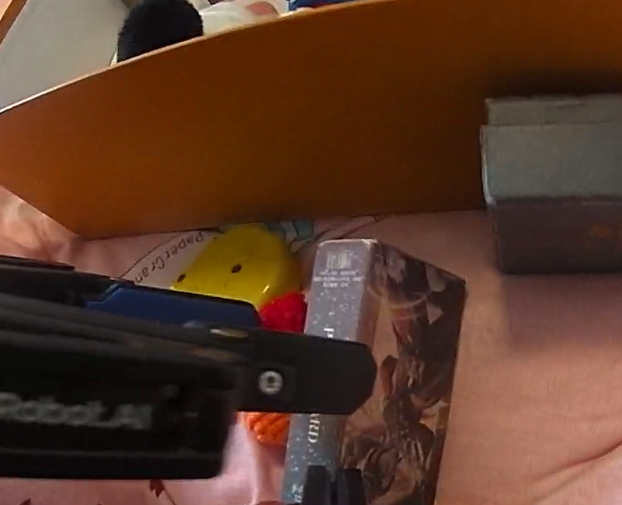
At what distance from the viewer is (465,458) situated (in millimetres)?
185

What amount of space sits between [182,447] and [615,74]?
0.512 feet

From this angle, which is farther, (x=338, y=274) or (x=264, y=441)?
(x=264, y=441)

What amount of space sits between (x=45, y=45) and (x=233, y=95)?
7.28 inches

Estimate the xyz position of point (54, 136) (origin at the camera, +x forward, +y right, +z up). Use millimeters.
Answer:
(230, -109, 53)

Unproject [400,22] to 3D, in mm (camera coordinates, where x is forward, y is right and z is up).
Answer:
(156, 24, 66)

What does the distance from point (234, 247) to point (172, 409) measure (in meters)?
0.182

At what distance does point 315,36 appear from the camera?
0.165 meters

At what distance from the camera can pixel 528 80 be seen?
0.166 m

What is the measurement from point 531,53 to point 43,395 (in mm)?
152

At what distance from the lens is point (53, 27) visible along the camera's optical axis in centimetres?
31.2

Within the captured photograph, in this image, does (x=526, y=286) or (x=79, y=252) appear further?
(x=79, y=252)

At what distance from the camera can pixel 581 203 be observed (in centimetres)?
14.1

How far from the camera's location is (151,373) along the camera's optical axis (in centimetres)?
8.4

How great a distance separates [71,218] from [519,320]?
9.29 inches

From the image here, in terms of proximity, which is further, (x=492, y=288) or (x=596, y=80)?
(x=492, y=288)

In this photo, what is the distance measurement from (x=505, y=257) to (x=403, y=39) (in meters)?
0.081

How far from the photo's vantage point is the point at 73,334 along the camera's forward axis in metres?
0.082

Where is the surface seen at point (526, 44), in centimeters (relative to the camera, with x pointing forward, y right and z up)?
(15.3, 6.0, 6.2)

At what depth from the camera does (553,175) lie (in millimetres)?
144

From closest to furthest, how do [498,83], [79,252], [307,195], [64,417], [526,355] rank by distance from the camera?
[64,417] → [498,83] → [526,355] → [307,195] → [79,252]

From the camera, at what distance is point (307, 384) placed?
0.131 metres

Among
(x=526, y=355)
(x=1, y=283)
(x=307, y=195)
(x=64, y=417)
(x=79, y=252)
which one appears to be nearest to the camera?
(x=64, y=417)
